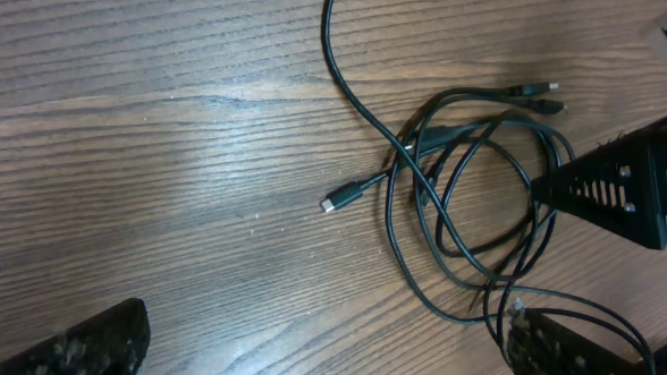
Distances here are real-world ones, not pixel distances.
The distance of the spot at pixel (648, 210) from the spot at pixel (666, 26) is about 106 millimeters.
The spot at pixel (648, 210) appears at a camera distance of 201 millimeters.
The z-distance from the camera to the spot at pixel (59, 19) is 194 millimeters.
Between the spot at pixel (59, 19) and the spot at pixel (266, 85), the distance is 113 millimeters.
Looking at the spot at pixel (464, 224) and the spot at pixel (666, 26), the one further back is the spot at pixel (464, 224).
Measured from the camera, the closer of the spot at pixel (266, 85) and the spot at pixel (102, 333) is the spot at pixel (102, 333).
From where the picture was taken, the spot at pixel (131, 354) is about 86 millimeters away.
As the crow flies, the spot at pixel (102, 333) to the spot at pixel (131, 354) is 14 millimeters.
